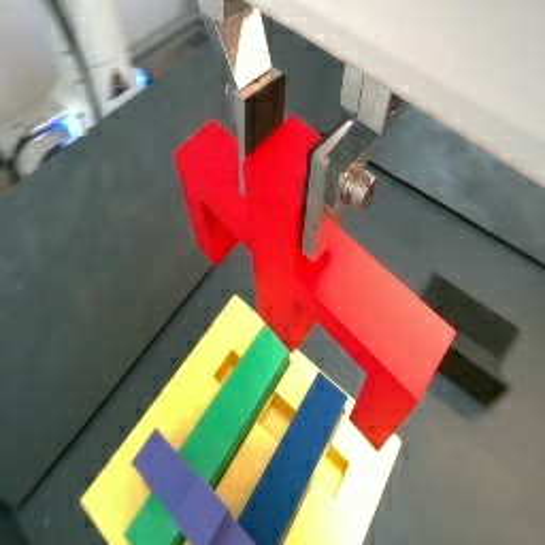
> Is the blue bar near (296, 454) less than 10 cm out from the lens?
No.
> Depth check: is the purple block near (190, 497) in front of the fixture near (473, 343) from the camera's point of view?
Yes.
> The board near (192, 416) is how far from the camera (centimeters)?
The camera is 35.7 cm from the board near (192, 416).
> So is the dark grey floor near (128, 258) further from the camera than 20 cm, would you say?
Yes.
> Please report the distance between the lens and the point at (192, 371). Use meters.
I'd say 0.380 m.
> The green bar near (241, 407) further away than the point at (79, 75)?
No.
